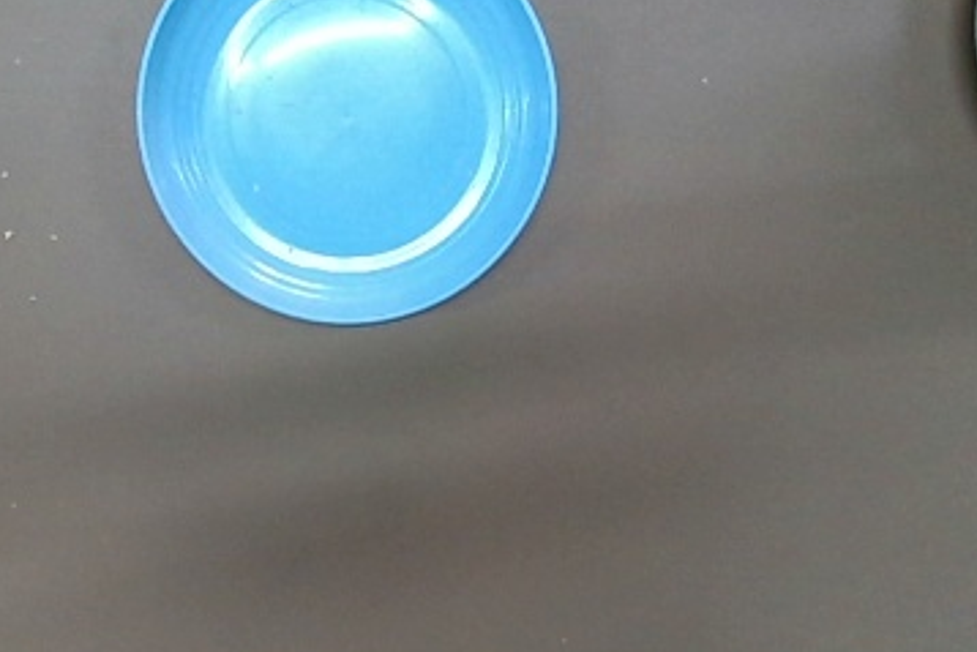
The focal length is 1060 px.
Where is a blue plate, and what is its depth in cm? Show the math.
Position in the image: (347, 85)
Endpoints: (137, 110), (555, 110)
Apparent size = 555 - 137 = 418 px
Actual size ≈ 19.8 cm
Depth = focal length * actual size / apparent size = 1060 * 19.8 / 418 = 50.2 cm
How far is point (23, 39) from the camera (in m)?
0.511
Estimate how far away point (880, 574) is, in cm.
57.5
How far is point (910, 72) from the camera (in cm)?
52.2
